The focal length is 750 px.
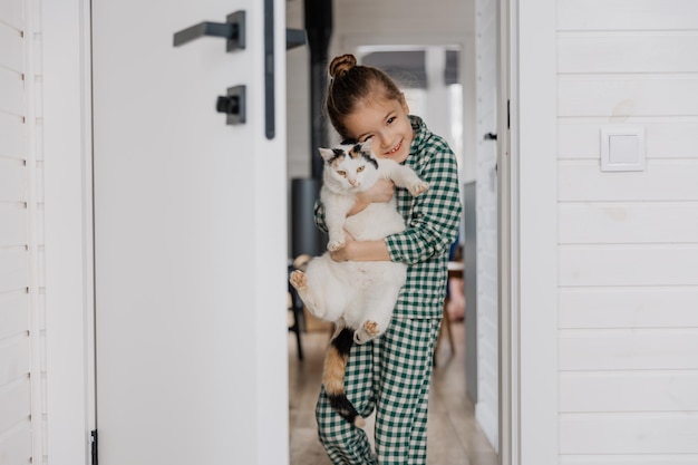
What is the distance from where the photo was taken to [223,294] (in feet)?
4.86

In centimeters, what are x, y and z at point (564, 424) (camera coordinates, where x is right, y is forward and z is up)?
(55, 190, -49)

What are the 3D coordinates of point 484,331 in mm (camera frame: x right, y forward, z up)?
(583, 3223, -427)

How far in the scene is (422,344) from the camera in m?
2.03

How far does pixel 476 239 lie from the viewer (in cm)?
343

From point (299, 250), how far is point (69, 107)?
408cm

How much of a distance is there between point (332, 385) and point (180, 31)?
1013 mm

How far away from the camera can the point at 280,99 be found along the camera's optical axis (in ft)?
4.58

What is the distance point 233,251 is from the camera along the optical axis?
145cm

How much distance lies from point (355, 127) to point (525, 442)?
0.94 meters

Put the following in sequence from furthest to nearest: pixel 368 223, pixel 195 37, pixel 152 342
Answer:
1. pixel 368 223
2. pixel 152 342
3. pixel 195 37

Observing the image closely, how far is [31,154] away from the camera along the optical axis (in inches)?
72.5

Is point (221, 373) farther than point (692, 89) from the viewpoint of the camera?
No

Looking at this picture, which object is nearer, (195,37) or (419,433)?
(195,37)

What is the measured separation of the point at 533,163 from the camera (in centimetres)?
187

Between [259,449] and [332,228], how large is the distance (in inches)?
27.4

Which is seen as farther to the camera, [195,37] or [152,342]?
[152,342]

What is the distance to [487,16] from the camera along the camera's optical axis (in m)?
2.99

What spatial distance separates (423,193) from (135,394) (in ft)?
2.84

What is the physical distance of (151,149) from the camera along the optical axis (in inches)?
65.7

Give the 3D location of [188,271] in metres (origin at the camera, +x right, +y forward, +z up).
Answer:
(-0.33, 1.56, -0.08)

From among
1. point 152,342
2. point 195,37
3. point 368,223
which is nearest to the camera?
point 195,37

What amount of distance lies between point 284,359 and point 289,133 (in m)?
4.92
